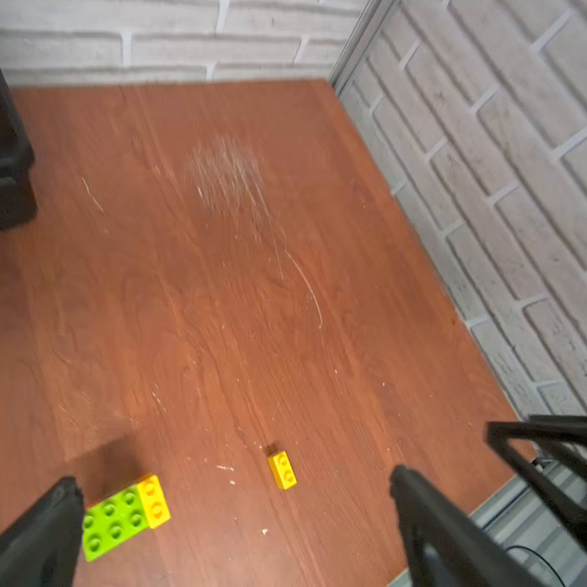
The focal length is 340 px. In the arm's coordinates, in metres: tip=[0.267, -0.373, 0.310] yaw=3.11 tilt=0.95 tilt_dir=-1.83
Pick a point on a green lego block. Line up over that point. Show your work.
Green lego block: pixel (114, 519)
Where the gripper would land: (155, 470)
Gap right in the image ≈ -0.034 m
Gap up in the image ≈ -0.035 m
Image right, in the arm's axes = (cos(yaw), sin(yaw)) = (cos(3.11), sin(3.11)) = (-1.000, 0.032)
Image up, in the arm's axes = (-sin(yaw), cos(yaw)) = (-0.032, -1.000)
Move = gap right × image right + gap up × image up = -0.034 × (-1.000, 0.032) + (-0.035) × (-0.032, -1.000) = (0.035, 0.034) m
New position = tip + move = (0.267, -0.373) + (0.035, 0.034) = (0.302, -0.339) m
Distance to move = √(0.035² + 0.034²) = 0.049 m
Lined up to begin with (within 0.02 m)? 0.049 ≥ 0.02, so no
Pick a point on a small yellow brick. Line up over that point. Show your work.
Small yellow brick: pixel (278, 460)
Where the gripper would land: (155, 470)
Gap right in the image ≈ 0.132 m
Gap up in the image ≈ 0.008 m
Image right, in the arm's axes = (cos(yaw), sin(yaw)) = (cos(3.11), sin(3.11)) = (-1.000, 0.032)
Image up, in the arm's axes = (-sin(yaw), cos(yaw)) = (-0.032, -1.000)
Move = gap right × image right + gap up × image up = 0.132 × (-1.000, 0.032) + 0.008 × (-0.032, -1.000) = (-0.132, -0.004) m
New position = tip + move = (0.267, -0.373) + (-0.132, -0.004) = (0.135, -0.377) m
Distance to move = √((-0.132)² + (-0.004)²) = 0.132 m
Lined up to begin with (within 0.02 m)? 0.132 ≥ 0.02, so no
